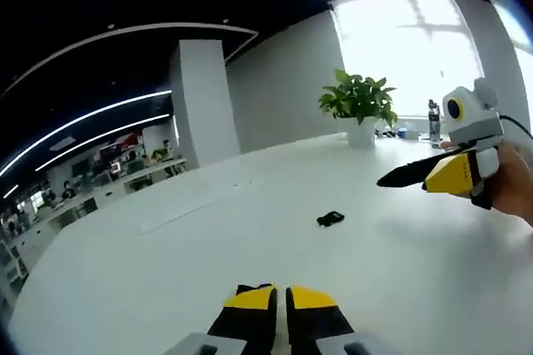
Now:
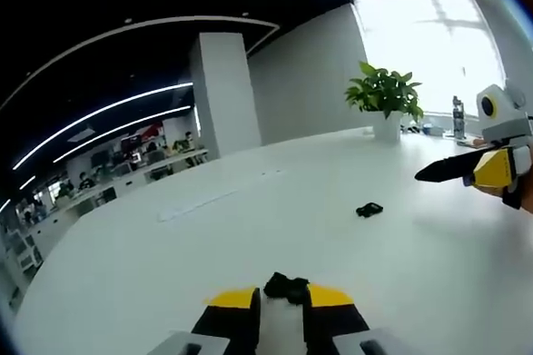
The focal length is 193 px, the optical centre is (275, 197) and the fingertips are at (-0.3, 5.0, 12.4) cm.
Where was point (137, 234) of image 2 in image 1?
[118, 245]
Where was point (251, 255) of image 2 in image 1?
[223, 264]
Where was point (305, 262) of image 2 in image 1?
[276, 267]
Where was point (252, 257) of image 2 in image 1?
[224, 265]
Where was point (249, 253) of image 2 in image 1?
[221, 262]
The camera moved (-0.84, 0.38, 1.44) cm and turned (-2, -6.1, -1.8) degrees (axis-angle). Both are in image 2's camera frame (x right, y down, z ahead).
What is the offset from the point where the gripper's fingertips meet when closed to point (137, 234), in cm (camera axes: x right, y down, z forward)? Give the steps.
Same point in image 1: (118, 245)
Lens distortion: too large to triangulate
Estimated depth ~ 24.6 cm
Right of the camera ~ -22.0 cm
Down from the camera ~ 5.9 cm
Offset = (right, down, depth) - fingertips = (-22.0, 5.9, 24.6) - (-0.3, 5.0, 12.4) = (-21.7, 0.9, 12.2) cm
Between the fingers? no
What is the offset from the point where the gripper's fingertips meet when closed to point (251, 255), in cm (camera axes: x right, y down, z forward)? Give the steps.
Same point in image 1: (223, 264)
Lens distortion: small
With the camera's turn undone = (223, 264) rotated by (2, 6.1, 1.8) degrees = (243, 254)
Disparity in x = 243 - 251 = -8 px, too small to triangulate
Estimated depth ~ 17.0 cm
Right of the camera ~ -2.1 cm
Down from the camera ~ 5.3 cm
Offset = (right, down, depth) - fingertips = (-2.1, 5.3, 17.0) - (-0.3, 5.0, 12.4) = (-1.8, 0.3, 4.6) cm
Between the fingers? no
